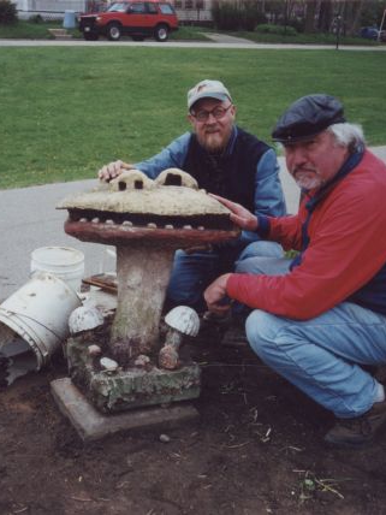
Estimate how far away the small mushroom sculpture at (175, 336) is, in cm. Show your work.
Endpoints: (184, 305), (175, 369)
Physical size ≈ 28.2 cm
Size in the image = √((184 − 175)² + (369 − 305)²) = 65 px
Focal length ≈ 660 px
Distance = focal length × physical size ÷ size in the image = 660 × 28.2 ÷ 65 = 286.3 cm
